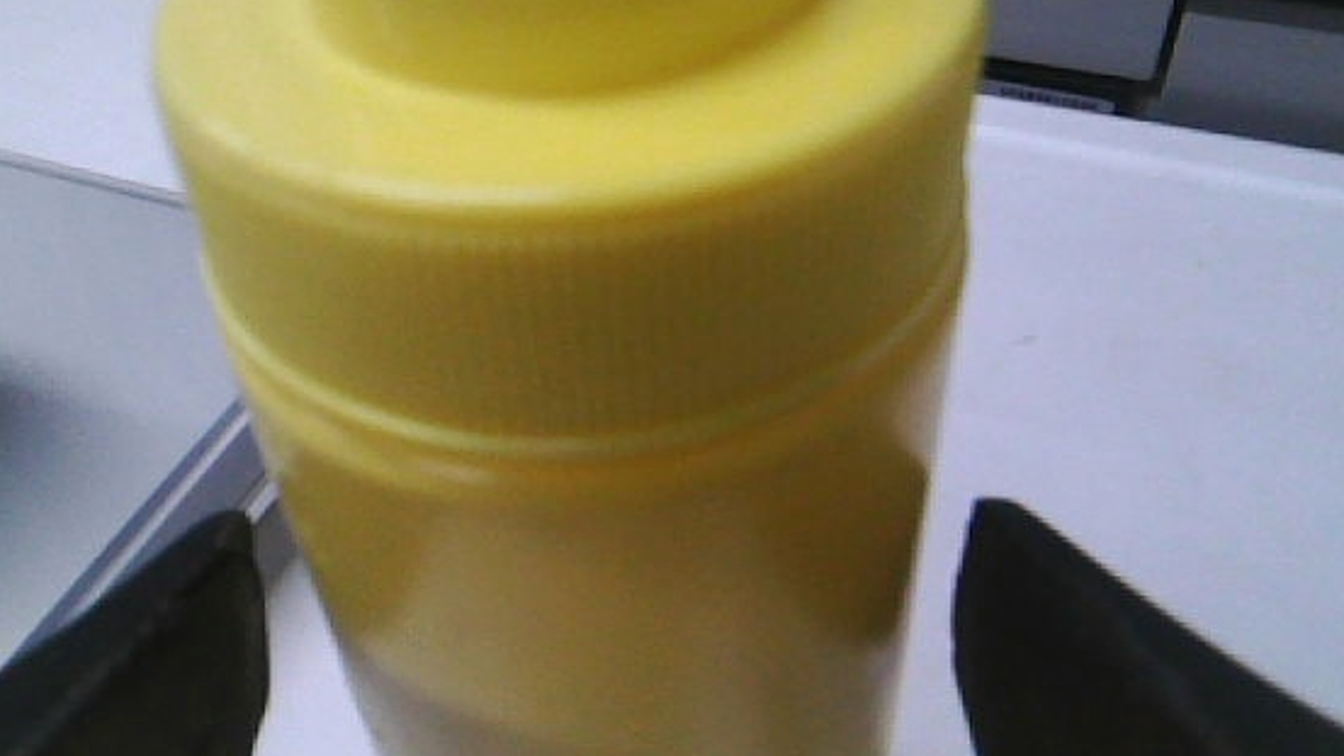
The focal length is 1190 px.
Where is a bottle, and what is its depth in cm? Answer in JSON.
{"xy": [569, 88], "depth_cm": 7.2}
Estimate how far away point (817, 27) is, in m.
0.08
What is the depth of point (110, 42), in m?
0.42
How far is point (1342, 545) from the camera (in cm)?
23.3
